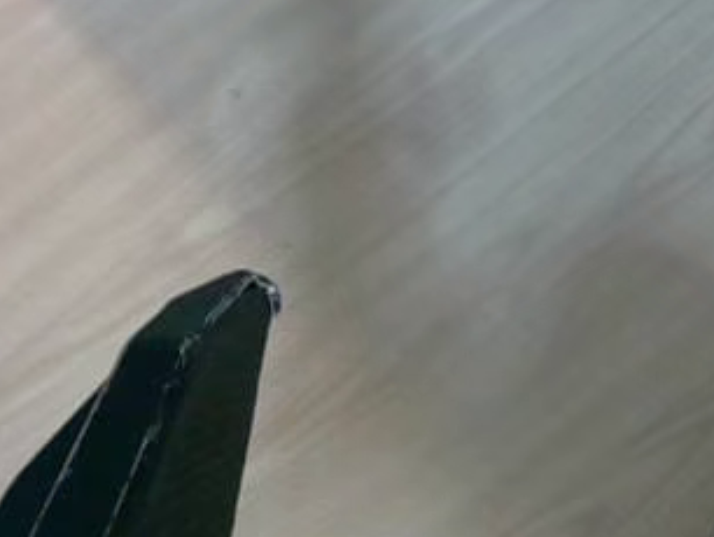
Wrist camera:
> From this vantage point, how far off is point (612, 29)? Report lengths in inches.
22.2 inches, roughly.
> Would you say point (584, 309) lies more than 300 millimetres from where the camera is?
Yes
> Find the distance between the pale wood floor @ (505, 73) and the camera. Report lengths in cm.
The depth is 57.8 centimetres.
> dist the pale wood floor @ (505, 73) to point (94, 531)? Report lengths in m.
Around 0.534 metres, point to point.
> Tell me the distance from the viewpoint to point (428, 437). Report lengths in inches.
Close to 22.5 inches.
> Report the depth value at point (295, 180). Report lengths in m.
Approximately 0.607 metres.
